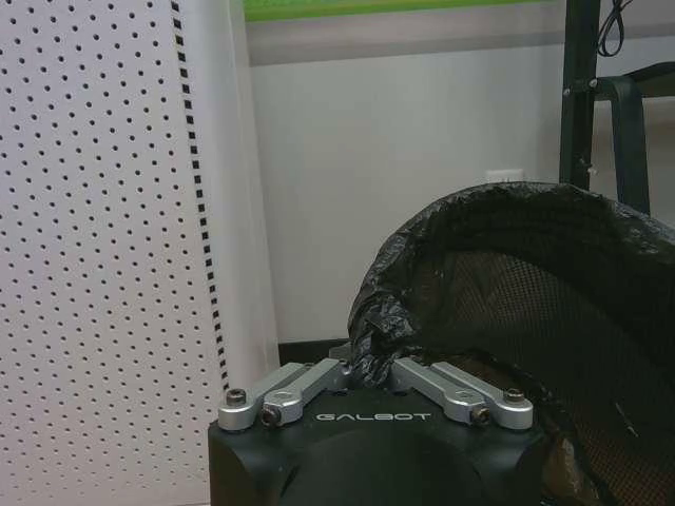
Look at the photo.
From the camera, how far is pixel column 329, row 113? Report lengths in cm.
88.6 cm.
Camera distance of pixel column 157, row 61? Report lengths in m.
0.372 m.
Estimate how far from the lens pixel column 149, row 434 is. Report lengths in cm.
44.7 cm.
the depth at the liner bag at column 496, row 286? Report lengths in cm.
26.8 cm.
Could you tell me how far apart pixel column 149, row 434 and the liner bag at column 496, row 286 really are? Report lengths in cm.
39.4 cm.
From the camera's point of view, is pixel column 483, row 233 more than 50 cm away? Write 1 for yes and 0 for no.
0
